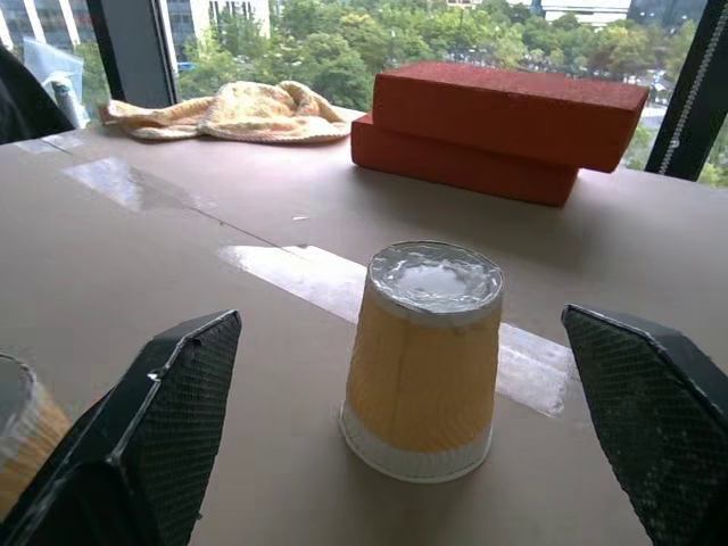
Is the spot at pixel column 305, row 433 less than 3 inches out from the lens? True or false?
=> false
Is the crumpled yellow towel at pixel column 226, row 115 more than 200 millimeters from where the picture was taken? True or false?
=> true
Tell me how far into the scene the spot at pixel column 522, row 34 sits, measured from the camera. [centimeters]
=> 91.7 centimeters
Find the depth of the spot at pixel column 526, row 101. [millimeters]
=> 373 millimeters
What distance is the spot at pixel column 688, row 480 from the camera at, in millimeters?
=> 63 millimeters
